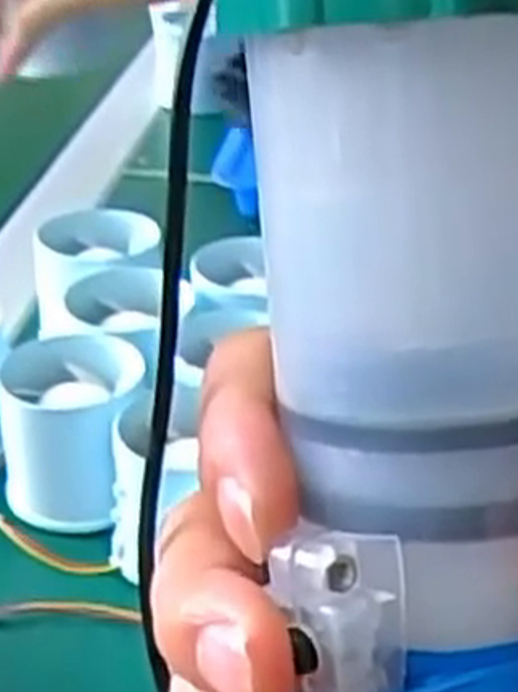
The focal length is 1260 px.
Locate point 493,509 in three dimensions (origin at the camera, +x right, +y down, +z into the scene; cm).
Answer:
(3.3, 2.3, 17.2)

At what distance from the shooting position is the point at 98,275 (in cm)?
51.9

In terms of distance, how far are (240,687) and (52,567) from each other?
0.925ft

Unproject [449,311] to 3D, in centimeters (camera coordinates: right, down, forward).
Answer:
(2.6, -0.5, 17.1)

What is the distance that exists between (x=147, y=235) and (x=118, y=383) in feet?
0.367

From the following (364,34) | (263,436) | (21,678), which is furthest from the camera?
(21,678)

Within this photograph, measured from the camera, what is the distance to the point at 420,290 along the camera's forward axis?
170 millimetres

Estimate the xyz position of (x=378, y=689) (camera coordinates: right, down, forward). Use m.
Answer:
(0.017, 0.049, 0.175)

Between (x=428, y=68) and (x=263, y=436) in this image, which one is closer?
(x=428, y=68)

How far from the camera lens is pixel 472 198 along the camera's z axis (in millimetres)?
167

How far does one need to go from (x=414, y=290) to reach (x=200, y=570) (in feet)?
0.179

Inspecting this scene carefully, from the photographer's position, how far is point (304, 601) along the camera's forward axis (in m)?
0.174

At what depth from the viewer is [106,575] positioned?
0.435 metres

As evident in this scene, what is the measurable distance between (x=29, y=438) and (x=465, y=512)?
28.7 centimetres

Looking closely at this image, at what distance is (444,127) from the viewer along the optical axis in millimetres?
162

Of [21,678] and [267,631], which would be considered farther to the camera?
[21,678]

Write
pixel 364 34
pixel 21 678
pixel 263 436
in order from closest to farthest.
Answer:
pixel 364 34, pixel 263 436, pixel 21 678

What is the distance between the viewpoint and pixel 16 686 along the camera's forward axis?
1.297ft

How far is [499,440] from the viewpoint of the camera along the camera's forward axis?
0.170 metres

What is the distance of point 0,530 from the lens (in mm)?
458

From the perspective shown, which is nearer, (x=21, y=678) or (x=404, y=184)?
(x=404, y=184)

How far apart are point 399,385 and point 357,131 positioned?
35 millimetres
